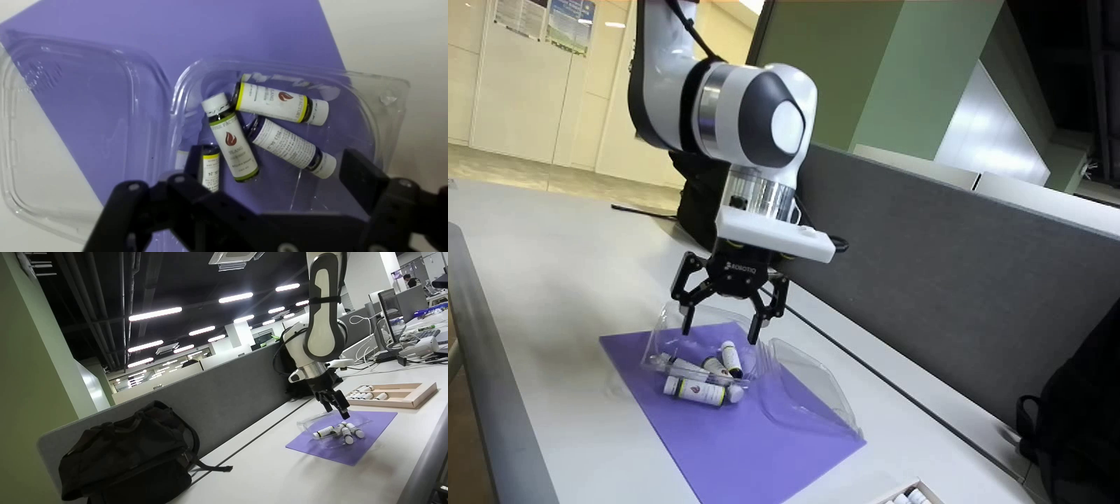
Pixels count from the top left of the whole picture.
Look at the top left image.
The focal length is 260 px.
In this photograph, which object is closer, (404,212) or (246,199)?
(404,212)

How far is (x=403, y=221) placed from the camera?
8.5 centimetres

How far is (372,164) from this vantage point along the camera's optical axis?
0.439 ft

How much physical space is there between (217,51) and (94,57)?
0.109m

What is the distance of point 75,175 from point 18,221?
0.085m

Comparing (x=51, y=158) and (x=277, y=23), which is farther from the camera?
(x=51, y=158)

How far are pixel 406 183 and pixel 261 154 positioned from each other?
0.136 m

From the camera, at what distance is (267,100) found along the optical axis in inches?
8.21

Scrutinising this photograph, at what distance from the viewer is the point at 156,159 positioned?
0.247m

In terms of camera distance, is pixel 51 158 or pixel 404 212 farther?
pixel 51 158

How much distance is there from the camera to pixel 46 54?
0.229 metres

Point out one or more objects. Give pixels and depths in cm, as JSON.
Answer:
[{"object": "small-print label", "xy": [290, 145], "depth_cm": 21.5}, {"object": "yellow-banded bottle", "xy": [270, 101], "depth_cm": 20.8}, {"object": "green-banded bottle", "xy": [233, 147], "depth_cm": 21.8}]

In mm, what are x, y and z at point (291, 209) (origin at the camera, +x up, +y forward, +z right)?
(-82, 256, 66)

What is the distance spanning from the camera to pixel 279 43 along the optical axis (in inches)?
8.74

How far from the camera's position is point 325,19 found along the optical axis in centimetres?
21.7

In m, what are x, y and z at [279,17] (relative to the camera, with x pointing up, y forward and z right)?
(0.093, 0.218, 0.045)

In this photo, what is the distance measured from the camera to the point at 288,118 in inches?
8.49
